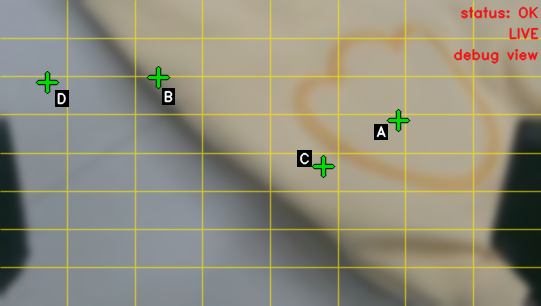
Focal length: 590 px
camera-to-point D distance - 18.4 centimetres
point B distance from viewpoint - 17.5 centimetres
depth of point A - 17.0 centimetres
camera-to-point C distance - 15.4 centimetres
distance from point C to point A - 3.0 centimetres
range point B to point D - 3.9 centimetres
